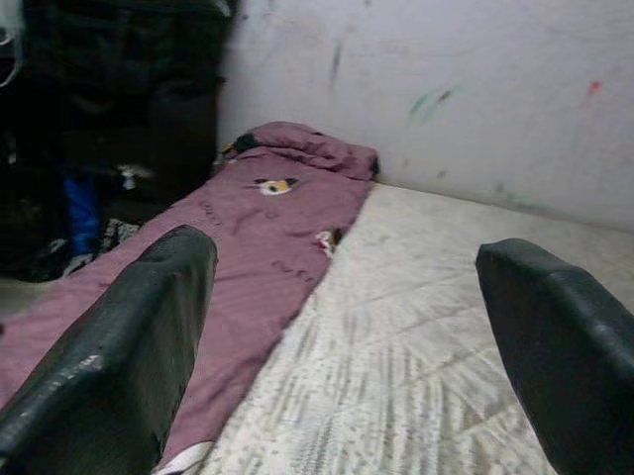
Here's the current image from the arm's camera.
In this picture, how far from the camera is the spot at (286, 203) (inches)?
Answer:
40.4 inches
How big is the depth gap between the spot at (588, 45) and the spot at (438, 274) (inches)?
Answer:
6.7 inches
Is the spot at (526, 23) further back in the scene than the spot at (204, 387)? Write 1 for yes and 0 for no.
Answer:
1
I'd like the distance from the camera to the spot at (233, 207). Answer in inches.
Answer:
38.4 inches
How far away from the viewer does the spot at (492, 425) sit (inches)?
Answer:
21.6 inches
